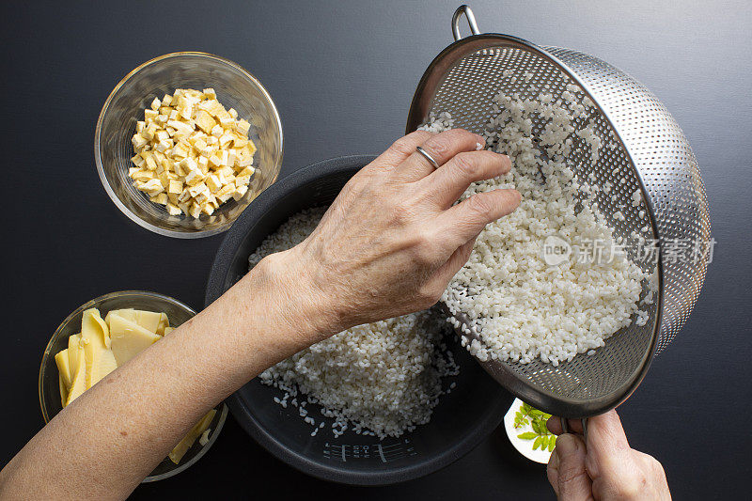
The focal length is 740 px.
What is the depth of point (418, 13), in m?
0.610
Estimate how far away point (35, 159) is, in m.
0.604
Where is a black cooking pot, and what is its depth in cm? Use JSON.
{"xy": [350, 446], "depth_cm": 53.1}
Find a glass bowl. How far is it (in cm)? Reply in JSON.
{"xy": [103, 307], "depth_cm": 55.8}
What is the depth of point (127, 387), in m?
0.417
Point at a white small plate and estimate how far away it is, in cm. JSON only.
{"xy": [520, 442], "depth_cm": 58.1}
